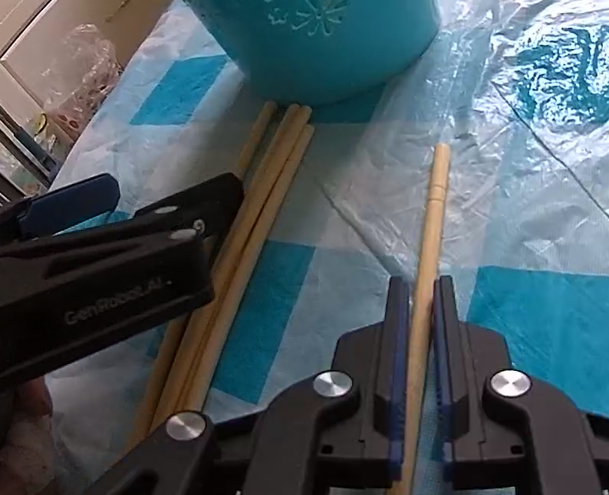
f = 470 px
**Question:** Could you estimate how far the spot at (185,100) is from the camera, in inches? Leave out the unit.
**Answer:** 10.0

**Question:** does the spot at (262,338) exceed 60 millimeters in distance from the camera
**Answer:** yep

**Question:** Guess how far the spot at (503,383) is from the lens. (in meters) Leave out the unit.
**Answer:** 0.076

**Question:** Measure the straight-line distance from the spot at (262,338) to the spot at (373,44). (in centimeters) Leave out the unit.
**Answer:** 11.7

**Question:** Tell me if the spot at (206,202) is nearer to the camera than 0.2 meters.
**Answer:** yep

